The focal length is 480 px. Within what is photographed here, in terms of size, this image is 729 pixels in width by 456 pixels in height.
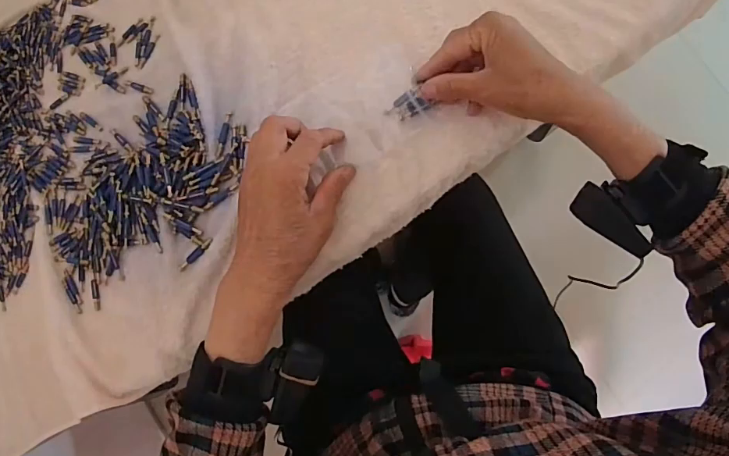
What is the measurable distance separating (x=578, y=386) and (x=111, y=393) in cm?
53.0

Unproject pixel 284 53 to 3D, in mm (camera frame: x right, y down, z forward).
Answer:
(-72, -154, 403)

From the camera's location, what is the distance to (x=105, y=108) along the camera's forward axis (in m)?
0.43

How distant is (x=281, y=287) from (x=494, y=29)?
233 millimetres

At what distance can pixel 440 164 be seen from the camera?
370mm

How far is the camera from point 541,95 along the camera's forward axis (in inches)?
11.50

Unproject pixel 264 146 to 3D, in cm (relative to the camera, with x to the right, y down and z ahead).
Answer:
(-7.3, -5.9, 34.3)

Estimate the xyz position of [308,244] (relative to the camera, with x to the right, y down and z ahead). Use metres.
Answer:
(-0.039, 0.012, 0.339)

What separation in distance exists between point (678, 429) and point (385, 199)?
278 millimetres

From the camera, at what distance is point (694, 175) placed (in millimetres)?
275

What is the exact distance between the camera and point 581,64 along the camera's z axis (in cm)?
36.4

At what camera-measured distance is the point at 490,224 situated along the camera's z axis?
0.66m

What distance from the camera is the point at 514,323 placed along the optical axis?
0.62 metres

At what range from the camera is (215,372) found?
1.052 ft

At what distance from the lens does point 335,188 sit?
1.180 feet
